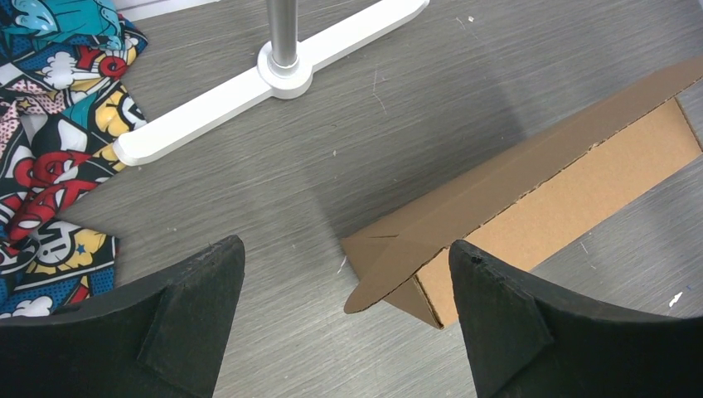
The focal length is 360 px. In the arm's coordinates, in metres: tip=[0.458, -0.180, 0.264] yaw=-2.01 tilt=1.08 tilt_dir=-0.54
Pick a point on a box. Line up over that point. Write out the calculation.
Box: at (608, 159)
Where the gripper would land: (305, 262)
Gap right in the picture ≈ 0.202 m
Gap up in the picture ≈ 0.068 m
Picture right, in the arm's axes = (cos(yaw), sin(yaw)) = (cos(-2.01), sin(-2.01)) = (-0.425, -0.905)
Picture up, in the arm's axes = (-sin(yaw), cos(yaw)) = (0.905, -0.425)
Move = gap right × picture right + gap up × picture up = 0.202 × (-0.425, -0.905) + 0.068 × (0.905, -0.425) = (-0.024, -0.212) m
Goal = tip + move = (0.458, -0.180) + (-0.024, -0.212) = (0.434, -0.392) m
Length of the move = √((-0.024)² + (-0.212)²) = 0.213 m
Lined up already (within 0.02 m)? 0.213 ≥ 0.02, so no
